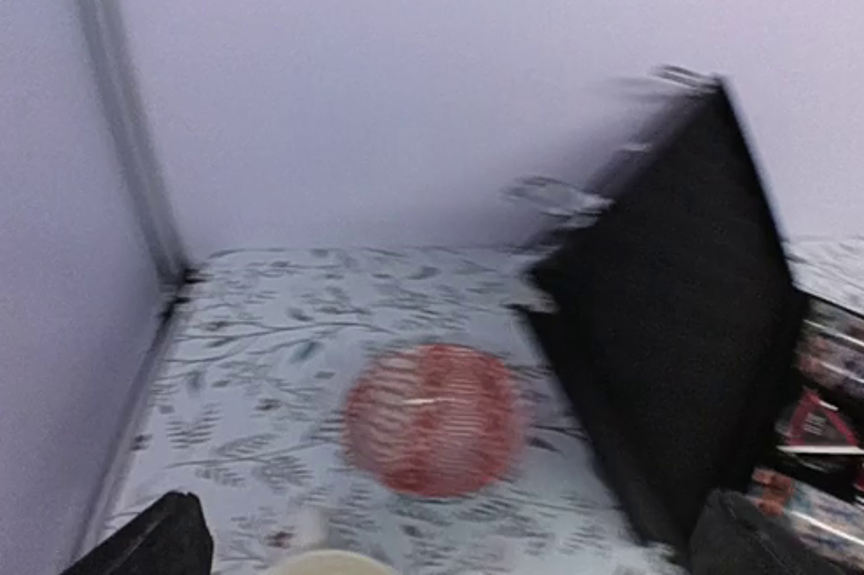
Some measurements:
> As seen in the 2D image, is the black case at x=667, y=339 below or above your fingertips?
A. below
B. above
B
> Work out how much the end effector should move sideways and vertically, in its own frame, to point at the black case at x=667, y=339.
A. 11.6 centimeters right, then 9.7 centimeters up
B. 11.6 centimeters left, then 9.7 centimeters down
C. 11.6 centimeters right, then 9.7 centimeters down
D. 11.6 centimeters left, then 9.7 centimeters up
C
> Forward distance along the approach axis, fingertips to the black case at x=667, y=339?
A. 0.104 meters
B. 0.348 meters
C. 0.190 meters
C
